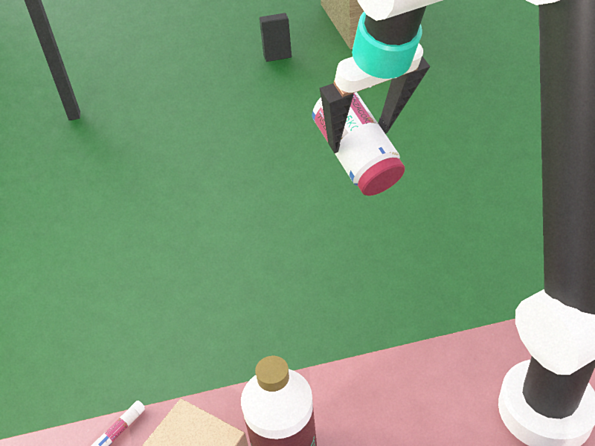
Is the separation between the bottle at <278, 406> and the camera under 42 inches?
yes
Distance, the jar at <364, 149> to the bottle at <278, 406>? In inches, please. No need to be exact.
14 inches
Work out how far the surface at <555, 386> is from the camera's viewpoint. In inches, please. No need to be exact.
24 inches
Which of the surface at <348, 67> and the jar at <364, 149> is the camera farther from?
the jar at <364, 149>
